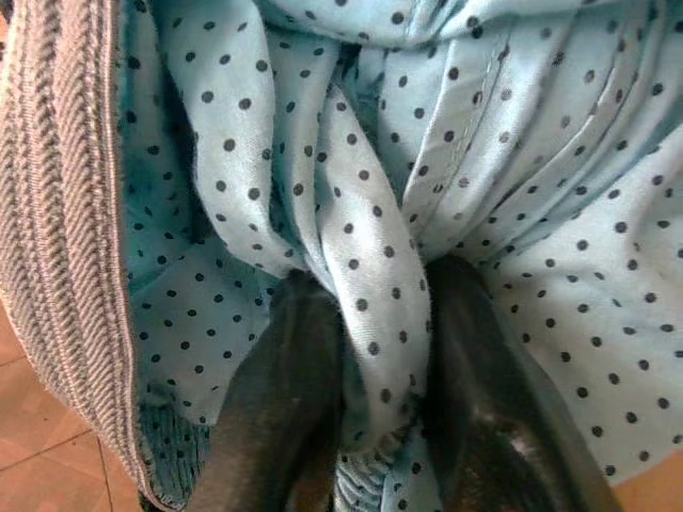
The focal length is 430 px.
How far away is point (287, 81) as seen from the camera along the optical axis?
7.0 cm

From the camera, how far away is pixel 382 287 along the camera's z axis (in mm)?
67

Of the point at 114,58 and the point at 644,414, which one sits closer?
the point at 114,58

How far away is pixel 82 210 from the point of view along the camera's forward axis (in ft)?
0.212

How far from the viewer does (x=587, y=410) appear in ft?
0.285

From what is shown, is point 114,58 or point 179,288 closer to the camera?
point 114,58

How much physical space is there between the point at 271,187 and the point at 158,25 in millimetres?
30

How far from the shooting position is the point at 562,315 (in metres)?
0.089

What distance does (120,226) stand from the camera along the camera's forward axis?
68 mm

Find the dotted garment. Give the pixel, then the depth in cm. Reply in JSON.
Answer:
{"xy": [375, 267], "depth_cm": 6.7}

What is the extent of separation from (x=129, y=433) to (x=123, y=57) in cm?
6.4

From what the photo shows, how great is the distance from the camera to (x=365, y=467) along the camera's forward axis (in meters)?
0.081

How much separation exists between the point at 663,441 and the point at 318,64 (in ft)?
0.311

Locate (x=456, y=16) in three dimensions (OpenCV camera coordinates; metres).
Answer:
(0.019, -0.039, 0.071)

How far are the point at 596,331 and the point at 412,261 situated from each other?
46mm

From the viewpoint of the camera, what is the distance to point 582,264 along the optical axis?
0.085 meters

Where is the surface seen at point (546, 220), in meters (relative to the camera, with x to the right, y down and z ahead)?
(0.041, -0.006, 0.086)
